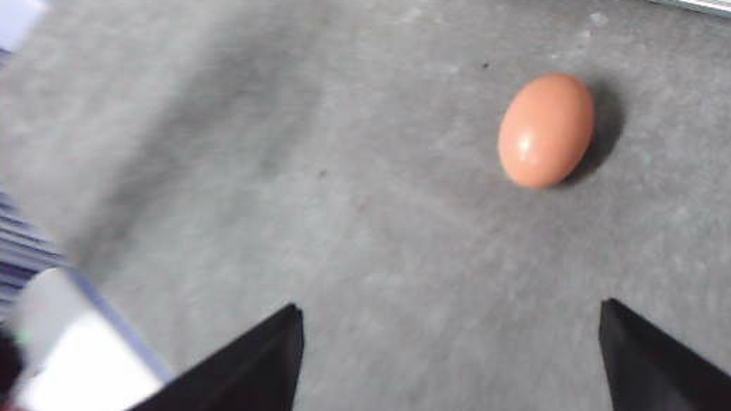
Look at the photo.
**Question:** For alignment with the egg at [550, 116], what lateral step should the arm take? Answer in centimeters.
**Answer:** Right 4.6 centimeters

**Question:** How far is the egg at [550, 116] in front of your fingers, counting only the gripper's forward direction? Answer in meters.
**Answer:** 0.184 meters

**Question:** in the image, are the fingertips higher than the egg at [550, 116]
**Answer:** No

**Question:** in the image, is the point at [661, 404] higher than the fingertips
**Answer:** No

